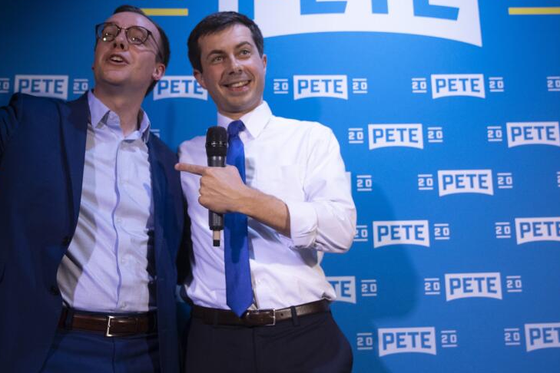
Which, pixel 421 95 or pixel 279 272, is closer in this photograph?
pixel 279 272

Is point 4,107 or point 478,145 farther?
point 478,145

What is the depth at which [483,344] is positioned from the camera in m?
2.56

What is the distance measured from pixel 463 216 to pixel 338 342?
42.0 inches

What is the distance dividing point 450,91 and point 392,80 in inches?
11.1

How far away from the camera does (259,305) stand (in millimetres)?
1838

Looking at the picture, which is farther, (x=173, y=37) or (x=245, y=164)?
(x=173, y=37)

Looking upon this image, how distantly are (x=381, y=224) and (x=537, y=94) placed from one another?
1000 mm

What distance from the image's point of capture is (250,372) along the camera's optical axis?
70.2 inches

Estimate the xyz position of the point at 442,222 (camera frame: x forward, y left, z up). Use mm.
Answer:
(2629, -730, -160)

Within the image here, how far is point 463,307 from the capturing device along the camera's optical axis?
2578 mm

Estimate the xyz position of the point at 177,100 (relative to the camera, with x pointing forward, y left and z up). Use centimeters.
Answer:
(261, 47, 40)

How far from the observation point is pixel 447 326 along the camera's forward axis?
8.37 ft

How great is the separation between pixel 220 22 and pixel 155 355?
3.91 feet

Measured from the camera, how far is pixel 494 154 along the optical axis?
271cm

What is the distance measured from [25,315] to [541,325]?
7.01 ft

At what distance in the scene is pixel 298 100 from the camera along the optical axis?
8.72 feet

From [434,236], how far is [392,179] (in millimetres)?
313

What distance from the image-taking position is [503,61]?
2810 millimetres

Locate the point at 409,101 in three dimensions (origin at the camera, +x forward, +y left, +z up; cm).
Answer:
(272, -61, 40)

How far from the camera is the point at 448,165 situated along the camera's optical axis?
268 centimetres
